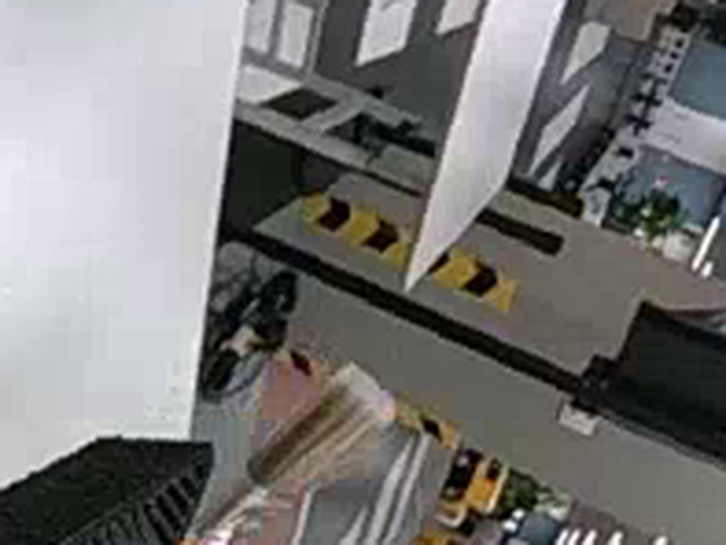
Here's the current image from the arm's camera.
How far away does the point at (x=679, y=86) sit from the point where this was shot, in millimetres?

Around 12696 millimetres

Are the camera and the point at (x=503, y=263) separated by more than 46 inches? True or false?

True

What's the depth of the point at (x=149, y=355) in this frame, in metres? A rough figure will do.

Around 0.73 metres

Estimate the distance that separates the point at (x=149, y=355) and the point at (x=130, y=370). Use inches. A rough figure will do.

Around 1 inch

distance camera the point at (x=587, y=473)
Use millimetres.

Around 2779 millimetres

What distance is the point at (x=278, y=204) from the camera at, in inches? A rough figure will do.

Around 107 inches

